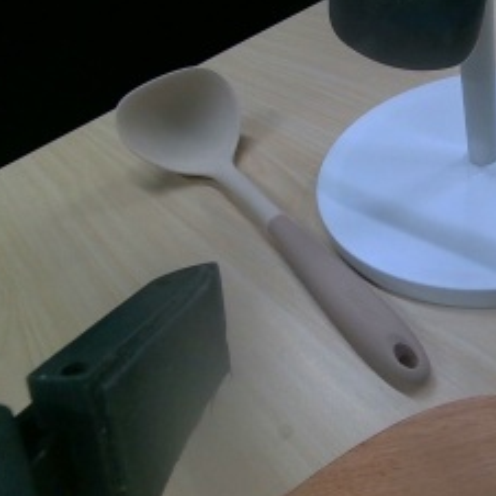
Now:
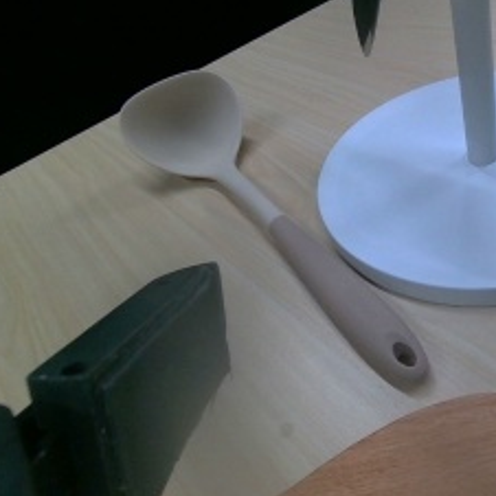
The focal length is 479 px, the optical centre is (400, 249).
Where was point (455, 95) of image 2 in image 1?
[457, 94]
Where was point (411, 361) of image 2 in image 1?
[413, 362]
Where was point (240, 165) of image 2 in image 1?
[238, 163]
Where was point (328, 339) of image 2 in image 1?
[327, 339]
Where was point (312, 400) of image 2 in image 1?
[312, 402]
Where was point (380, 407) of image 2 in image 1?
[381, 409]
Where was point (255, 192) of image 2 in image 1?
[254, 190]
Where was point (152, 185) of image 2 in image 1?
[148, 183]
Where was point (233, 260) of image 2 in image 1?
[232, 259]
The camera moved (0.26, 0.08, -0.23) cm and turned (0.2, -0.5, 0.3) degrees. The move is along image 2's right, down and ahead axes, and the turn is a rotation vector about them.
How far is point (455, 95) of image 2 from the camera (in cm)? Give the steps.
Same point in image 1: (457, 94)
Lens distortion: small
Without the rotation = (457, 94) rotated by (-0.2, 0.5, -0.3) degrees = (460, 95)
Parallax in x = 460 - 455 = 5 px, too small to triangulate
Estimated depth: about 34.5 cm
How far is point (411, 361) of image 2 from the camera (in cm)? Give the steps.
Same point in image 1: (413, 362)
Lens distortion: small
Without the rotation = (413, 362) rotated by (-0.2, 0.5, -0.3) degrees = (418, 364)
Parallax in x = 418 - 411 = 7 px, too small to triangulate
Estimated depth: about 20.6 cm
